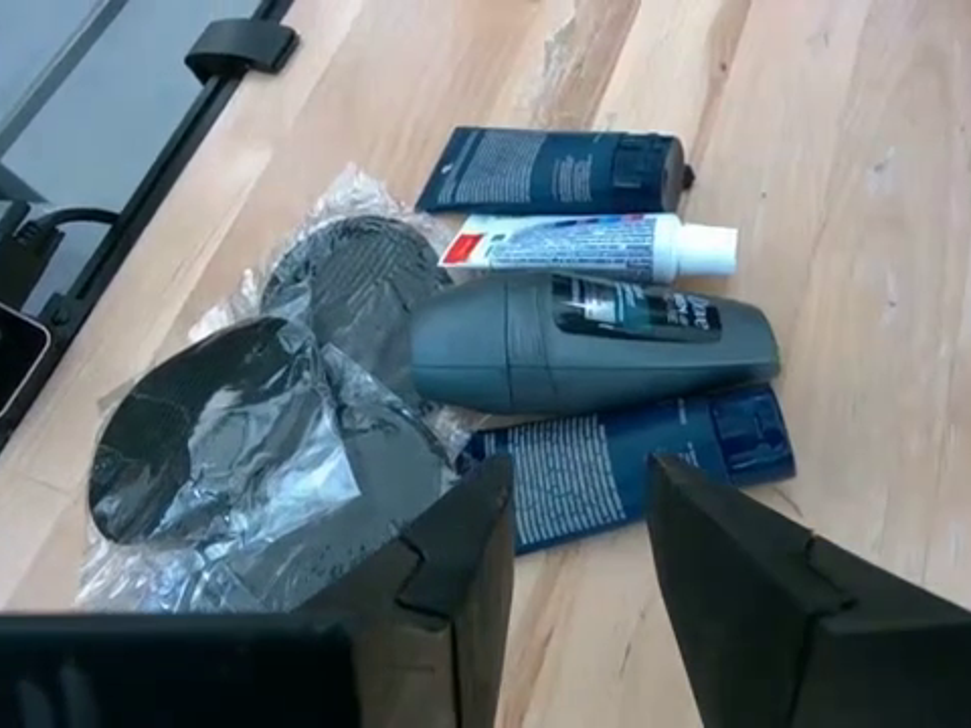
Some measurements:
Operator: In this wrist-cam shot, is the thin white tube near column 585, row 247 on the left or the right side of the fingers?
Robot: right
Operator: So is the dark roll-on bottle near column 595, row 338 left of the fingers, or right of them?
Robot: right
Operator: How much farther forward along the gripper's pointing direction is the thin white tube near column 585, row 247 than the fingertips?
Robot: 0.127 meters
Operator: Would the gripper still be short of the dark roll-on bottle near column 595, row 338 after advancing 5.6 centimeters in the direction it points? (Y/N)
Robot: Y
